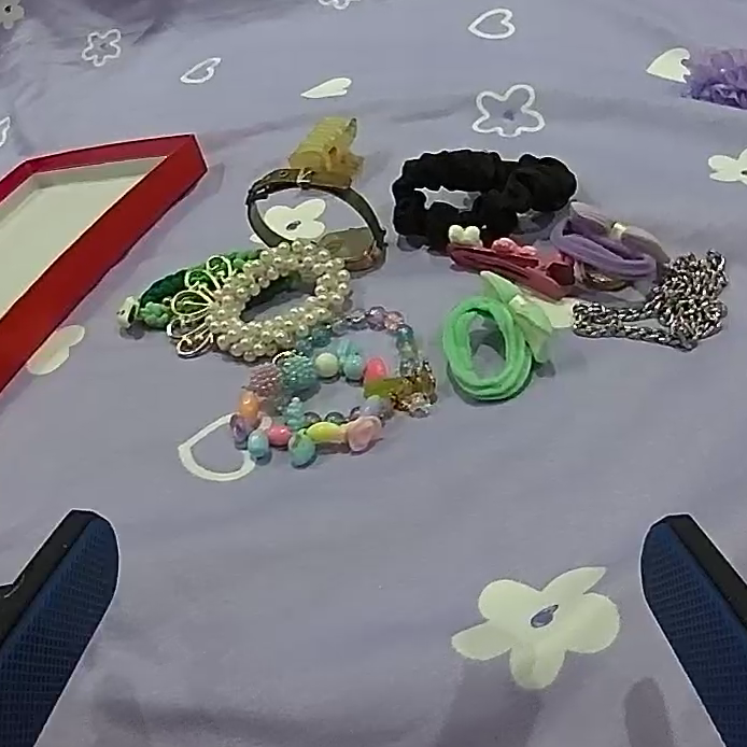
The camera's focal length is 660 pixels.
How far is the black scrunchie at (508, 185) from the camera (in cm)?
30.7
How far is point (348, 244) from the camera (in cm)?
31.9
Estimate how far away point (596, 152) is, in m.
0.336
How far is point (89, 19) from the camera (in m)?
0.571
